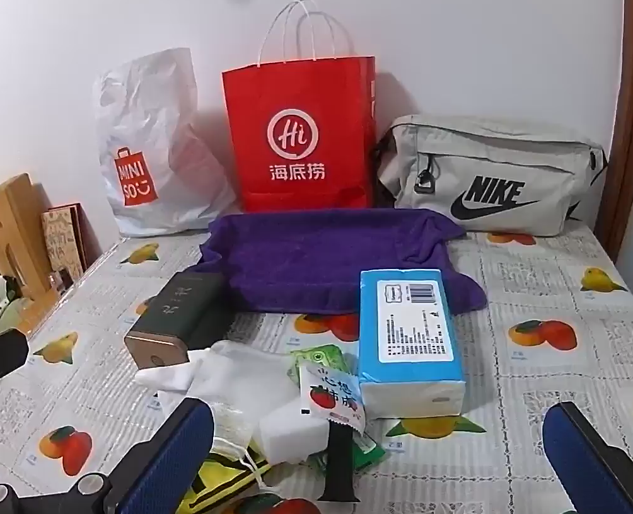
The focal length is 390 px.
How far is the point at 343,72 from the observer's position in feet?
1.767

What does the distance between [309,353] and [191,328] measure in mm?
123

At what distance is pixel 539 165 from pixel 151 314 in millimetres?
583

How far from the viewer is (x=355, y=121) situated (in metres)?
0.573

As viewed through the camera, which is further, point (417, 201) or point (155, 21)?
point (155, 21)

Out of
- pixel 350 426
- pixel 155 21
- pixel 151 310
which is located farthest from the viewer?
pixel 155 21

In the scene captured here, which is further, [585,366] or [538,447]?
[585,366]

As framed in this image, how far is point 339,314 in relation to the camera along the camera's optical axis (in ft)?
1.494

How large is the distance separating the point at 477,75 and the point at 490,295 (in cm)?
41.4

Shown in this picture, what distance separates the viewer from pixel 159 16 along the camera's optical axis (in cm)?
64.5

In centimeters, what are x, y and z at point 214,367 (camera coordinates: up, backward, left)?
(-9.5, -32.5, 9.3)

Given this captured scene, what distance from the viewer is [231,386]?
0.302 metres

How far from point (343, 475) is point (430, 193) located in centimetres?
44.9

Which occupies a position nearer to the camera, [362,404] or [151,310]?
[362,404]

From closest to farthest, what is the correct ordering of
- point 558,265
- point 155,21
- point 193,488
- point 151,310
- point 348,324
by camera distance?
point 193,488 < point 151,310 < point 348,324 < point 558,265 < point 155,21

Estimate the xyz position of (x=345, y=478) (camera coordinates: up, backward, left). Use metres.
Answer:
(-0.172, -0.267, -0.018)

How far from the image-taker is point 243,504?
10.44 inches

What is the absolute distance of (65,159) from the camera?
85.8cm

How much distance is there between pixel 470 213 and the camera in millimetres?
575

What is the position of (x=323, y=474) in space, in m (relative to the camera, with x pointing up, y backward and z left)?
(-0.177, -0.283, 0.000)

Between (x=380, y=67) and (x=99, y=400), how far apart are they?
667mm

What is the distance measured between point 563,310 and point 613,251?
15.67 inches

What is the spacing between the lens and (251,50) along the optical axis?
0.659 m
